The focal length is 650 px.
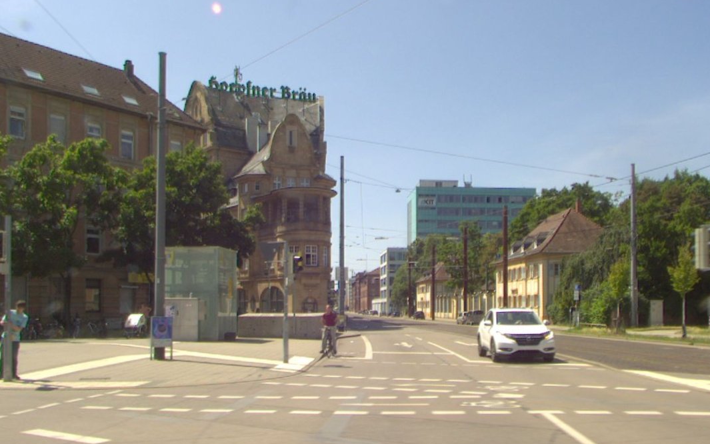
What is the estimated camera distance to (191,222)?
40.2m

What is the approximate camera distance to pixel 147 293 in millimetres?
49115

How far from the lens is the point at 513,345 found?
727 inches

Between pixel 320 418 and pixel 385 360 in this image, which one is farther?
pixel 385 360

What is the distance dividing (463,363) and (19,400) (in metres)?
12.9

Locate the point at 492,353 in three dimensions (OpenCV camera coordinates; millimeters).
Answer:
(4173, 3808, 19581)

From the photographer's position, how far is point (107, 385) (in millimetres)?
13687

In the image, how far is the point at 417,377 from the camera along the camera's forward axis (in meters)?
15.7

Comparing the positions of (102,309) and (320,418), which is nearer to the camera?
(320,418)

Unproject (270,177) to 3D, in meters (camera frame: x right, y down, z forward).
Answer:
(-8.38, -4.21, 65.51)

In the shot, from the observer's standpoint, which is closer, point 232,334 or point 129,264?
point 232,334

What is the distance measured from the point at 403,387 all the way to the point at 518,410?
3886 mm

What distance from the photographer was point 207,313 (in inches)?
1137

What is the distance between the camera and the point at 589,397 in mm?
10976

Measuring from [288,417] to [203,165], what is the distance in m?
33.6

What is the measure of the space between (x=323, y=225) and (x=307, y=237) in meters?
2.02

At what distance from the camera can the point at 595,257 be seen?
60.8 m

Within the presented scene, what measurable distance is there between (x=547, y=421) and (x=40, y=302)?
41.7 meters

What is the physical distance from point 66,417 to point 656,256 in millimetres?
50849

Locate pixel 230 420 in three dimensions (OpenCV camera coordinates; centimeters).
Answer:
(-174, 265, 889)

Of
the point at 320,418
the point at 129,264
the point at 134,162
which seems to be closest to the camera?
the point at 320,418

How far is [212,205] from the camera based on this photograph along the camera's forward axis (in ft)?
134

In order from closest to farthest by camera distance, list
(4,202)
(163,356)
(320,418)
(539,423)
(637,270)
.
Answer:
(539,423), (320,418), (163,356), (4,202), (637,270)
